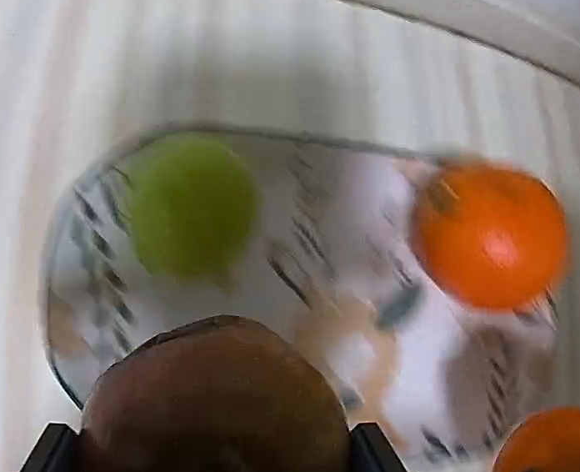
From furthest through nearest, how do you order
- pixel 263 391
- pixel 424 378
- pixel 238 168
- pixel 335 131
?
pixel 335 131
pixel 424 378
pixel 238 168
pixel 263 391

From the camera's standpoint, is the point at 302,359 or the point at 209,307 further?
the point at 209,307

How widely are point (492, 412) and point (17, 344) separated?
9.89 inches

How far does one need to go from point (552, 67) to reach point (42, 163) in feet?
1.303

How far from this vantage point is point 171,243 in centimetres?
19.3

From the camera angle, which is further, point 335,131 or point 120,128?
point 335,131

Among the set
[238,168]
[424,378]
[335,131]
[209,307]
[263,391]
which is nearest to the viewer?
[263,391]

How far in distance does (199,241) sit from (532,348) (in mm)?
207

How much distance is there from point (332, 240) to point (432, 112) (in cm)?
12.5

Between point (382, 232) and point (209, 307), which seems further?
point (382, 232)

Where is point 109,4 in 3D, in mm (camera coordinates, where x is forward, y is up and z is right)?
(269, 141, -101)

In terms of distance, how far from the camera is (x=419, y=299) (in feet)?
0.896

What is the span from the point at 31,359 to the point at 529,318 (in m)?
0.275

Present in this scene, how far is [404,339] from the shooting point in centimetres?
26.4

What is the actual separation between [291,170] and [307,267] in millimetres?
49

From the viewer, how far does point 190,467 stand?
3.40 inches

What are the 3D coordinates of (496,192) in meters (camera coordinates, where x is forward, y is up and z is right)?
(0.223, 0.022, 0.096)

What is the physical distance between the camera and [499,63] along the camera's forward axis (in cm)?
36.2

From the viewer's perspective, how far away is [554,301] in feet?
1.052

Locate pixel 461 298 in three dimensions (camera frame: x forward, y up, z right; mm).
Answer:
(243, -29, 86)

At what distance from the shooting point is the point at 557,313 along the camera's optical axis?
31.9cm

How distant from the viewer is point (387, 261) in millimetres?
272

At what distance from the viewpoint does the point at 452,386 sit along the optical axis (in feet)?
0.870
